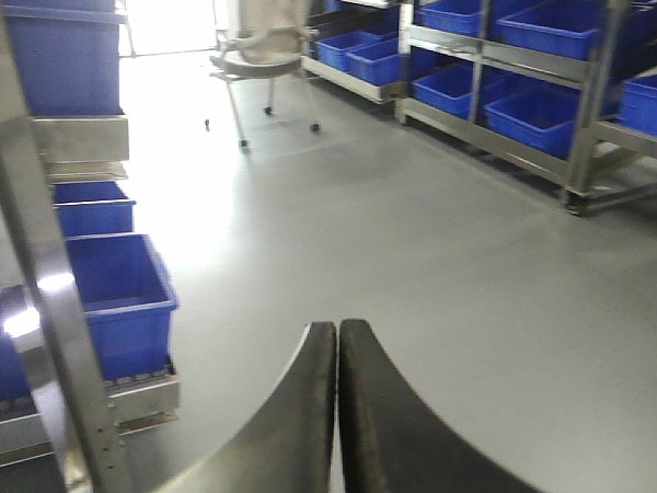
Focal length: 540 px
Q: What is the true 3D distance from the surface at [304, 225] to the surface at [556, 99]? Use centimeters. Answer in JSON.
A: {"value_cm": 137}
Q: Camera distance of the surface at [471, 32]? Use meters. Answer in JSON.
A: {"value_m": 2.64}
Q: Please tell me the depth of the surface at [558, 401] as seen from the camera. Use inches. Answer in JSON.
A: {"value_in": 53}
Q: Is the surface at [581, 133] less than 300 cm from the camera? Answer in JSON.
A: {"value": true}
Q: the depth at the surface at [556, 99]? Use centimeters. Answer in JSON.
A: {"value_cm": 256}
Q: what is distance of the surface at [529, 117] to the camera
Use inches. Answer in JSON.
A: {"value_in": 107}
